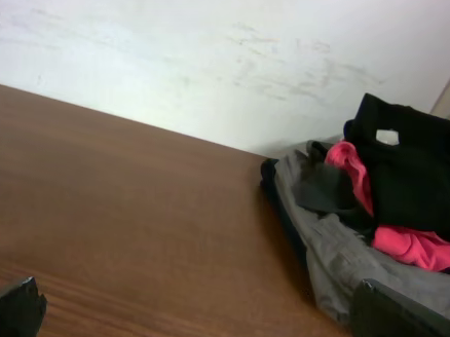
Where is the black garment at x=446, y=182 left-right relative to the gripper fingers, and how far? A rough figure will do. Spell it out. Ten inches right.
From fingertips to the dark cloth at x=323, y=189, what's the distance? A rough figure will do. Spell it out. Thirteen inches.
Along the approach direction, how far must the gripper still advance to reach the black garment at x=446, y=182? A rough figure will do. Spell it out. Nine inches.
